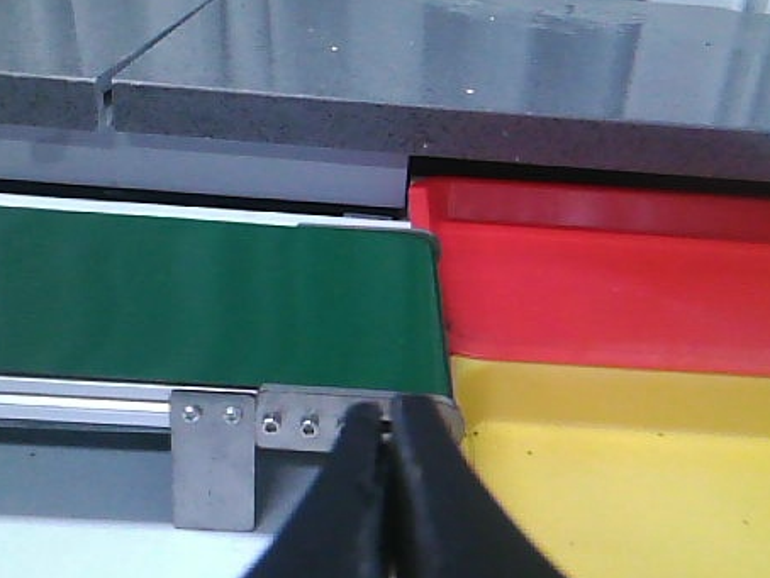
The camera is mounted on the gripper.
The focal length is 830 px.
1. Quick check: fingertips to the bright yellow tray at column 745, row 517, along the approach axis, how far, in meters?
0.208
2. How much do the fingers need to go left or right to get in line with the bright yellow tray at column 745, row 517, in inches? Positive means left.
-6.1
